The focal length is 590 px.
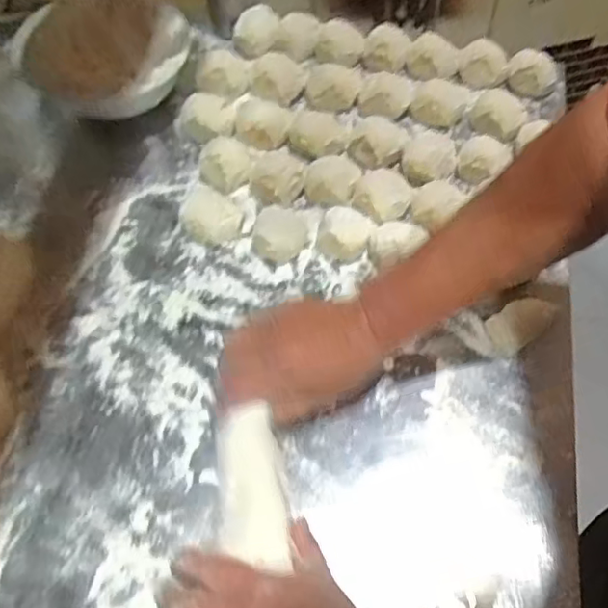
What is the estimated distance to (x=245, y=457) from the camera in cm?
42.6

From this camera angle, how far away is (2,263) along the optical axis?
0.52m

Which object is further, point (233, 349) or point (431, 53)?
point (431, 53)

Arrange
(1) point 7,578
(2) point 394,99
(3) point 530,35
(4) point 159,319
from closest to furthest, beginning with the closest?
(1) point 7,578 → (4) point 159,319 → (2) point 394,99 → (3) point 530,35

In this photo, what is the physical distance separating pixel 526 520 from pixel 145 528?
11.39 inches

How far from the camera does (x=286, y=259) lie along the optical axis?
21.93 inches

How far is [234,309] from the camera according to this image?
53.6cm

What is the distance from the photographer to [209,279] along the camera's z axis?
1.797ft

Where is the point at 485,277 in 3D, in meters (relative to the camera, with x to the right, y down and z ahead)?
(0.122, -0.016, 0.395)

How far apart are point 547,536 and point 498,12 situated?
115.7 centimetres

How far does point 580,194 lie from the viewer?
0.35 m

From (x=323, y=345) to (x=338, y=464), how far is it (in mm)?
104

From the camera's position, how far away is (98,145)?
0.60 m

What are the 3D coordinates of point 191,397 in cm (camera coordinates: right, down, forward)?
(-9.0, 7.8, 49.0)

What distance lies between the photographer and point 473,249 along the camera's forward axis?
39.4cm

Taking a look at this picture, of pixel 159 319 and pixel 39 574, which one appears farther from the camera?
pixel 159 319

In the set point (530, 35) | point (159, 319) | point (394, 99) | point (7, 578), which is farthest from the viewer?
point (530, 35)

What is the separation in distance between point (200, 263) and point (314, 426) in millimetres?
187

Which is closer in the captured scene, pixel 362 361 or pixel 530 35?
pixel 362 361

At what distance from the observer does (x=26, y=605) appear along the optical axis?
404 mm

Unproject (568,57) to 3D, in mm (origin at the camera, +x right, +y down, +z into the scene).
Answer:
(610, -557, 1404)

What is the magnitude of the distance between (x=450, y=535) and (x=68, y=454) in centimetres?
30.1

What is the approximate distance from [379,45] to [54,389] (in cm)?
46.6
